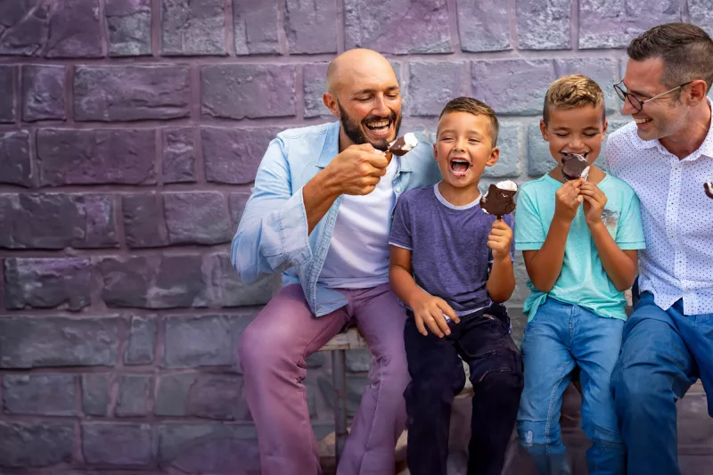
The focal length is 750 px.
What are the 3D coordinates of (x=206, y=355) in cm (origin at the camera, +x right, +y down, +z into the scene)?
(-72, 56, 356)

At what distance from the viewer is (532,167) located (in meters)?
3.44

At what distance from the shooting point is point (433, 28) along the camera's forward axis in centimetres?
337

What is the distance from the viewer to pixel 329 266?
2.97 metres

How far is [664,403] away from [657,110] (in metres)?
1.03

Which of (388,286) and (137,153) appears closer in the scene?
(388,286)

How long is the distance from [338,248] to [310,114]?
0.80 m

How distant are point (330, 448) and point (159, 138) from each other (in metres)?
1.62

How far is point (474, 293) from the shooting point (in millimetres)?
2697

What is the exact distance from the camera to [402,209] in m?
2.81

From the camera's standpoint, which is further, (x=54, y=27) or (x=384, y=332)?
(x=54, y=27)

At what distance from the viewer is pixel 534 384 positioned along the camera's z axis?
2.57 meters

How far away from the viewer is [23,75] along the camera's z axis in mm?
3445

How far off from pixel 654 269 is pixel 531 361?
2.03 ft

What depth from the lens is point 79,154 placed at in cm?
349

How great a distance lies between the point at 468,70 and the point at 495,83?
0.45 ft

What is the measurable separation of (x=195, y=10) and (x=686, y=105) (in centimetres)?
211

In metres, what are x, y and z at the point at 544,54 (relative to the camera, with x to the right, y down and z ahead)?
(0.85, -0.83, 3.39)

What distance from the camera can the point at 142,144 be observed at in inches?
137

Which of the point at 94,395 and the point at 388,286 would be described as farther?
the point at 94,395

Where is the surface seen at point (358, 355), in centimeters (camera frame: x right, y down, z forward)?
(1, 56, 353)
